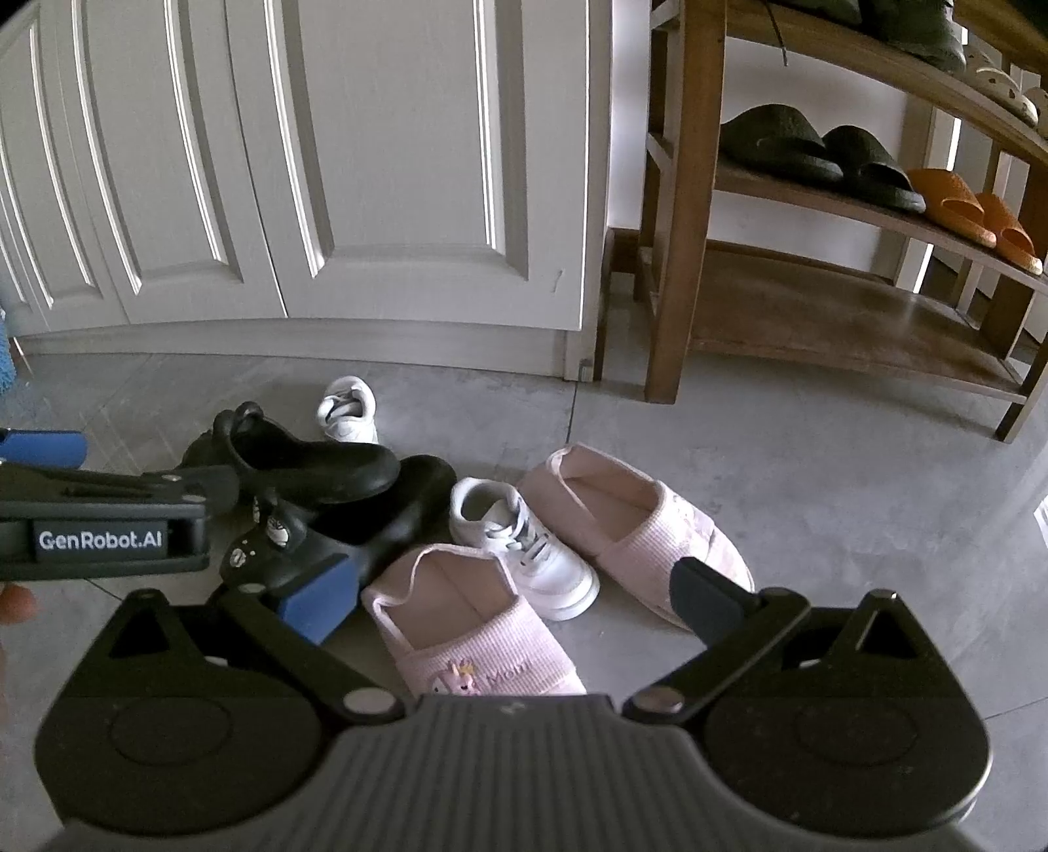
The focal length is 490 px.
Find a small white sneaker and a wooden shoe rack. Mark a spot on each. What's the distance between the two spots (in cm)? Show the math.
Small white sneaker: pixel (524, 548), depth ≈ 38.8 cm
Wooden shoe rack: pixel (682, 197), depth ≈ 40.7 cm
Offset across the image ≈ 35.1 cm
Depth offset = 40.7 - 38.8 = 1.9 cm
Straight-line distance = sqrt(offset across the image^2 + depth offset^2) = sqrt(35.1^2 + 1.9^2) = 35.2 cm
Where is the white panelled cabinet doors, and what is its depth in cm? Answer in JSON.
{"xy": [295, 164], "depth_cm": 46.0}
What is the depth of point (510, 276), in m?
0.517
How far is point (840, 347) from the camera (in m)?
0.499
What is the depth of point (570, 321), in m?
0.538
